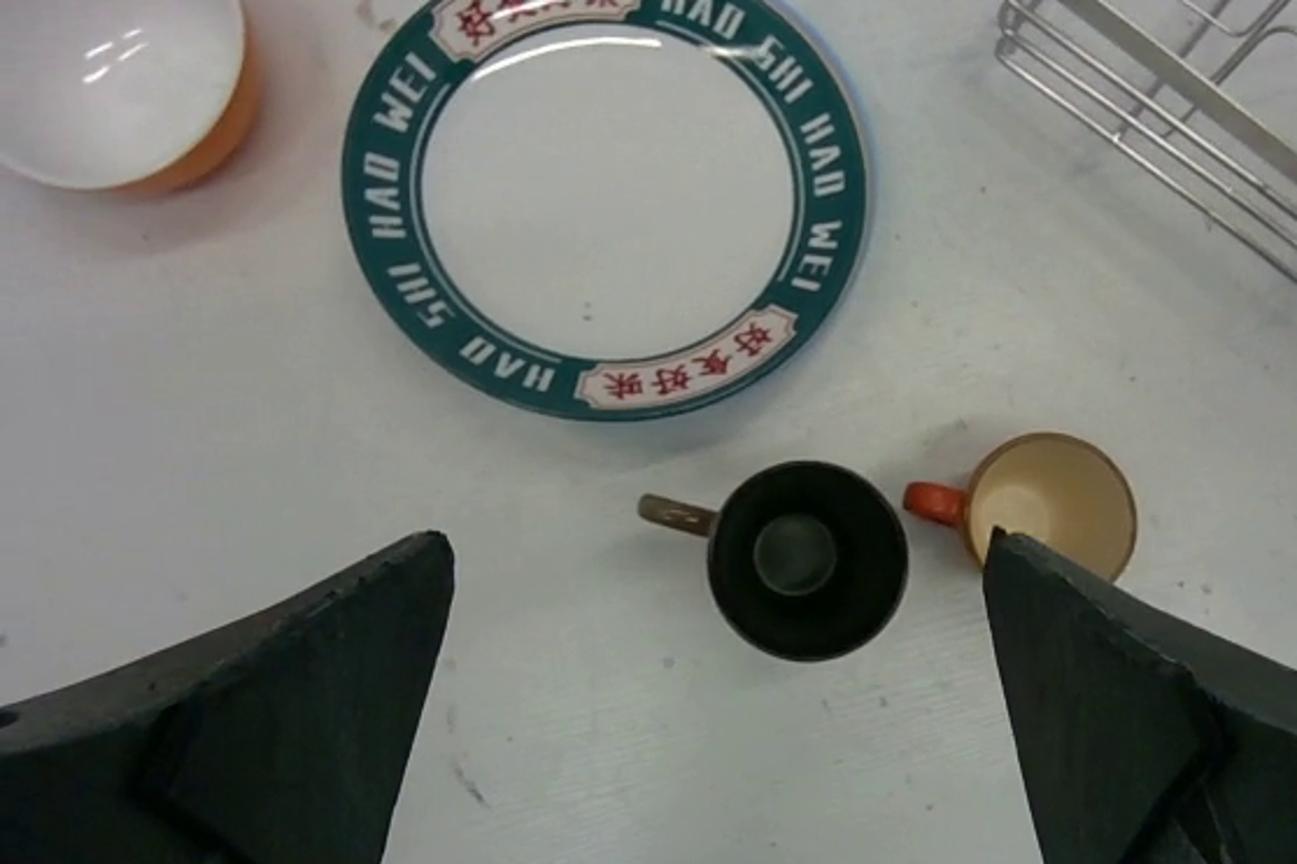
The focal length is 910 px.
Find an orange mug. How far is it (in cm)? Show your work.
Position in the image: (1049, 508)
Opposite edges: (910, 485), (1134, 513)
Apparent span = √((1134 − 910)² + (513 − 485)²) = 226 px
Physical span ≈ 8.3 cm
Distance from the camera = focal length × physical span ÷ apparent span = 910 × 8.3 ÷ 226 = 33.4 cm
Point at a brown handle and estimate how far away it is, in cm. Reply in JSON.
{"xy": [678, 515], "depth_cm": 31.5}
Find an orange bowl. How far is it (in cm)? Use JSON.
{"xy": [105, 47], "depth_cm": 38.0}
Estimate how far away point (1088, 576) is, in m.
0.123
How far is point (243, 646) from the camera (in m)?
0.097
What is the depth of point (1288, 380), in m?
0.395
